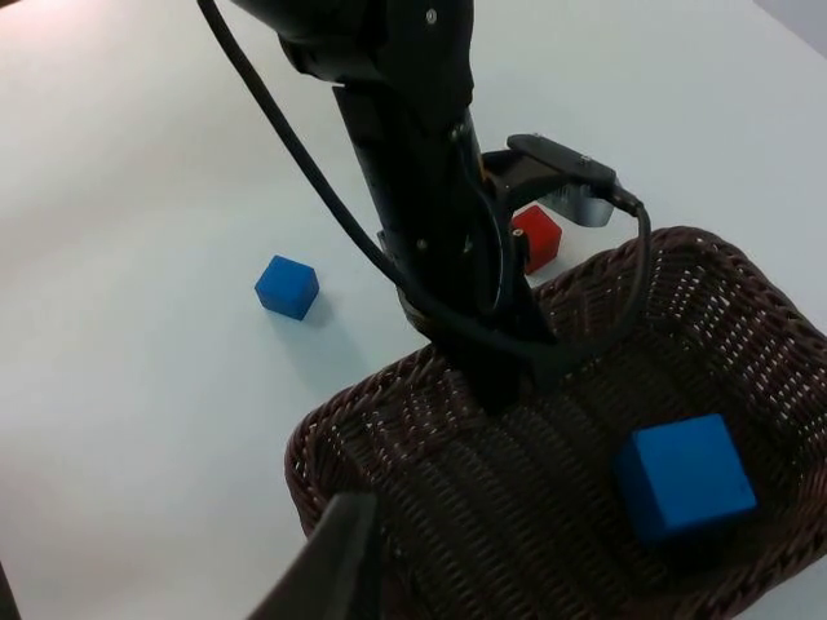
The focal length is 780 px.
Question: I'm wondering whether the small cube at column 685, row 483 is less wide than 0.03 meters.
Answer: nope

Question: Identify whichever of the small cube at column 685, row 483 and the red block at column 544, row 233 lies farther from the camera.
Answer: the red block

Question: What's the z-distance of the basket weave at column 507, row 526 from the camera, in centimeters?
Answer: 45.0 centimeters

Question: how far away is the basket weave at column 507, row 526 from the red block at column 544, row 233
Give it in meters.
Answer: 0.195 meters

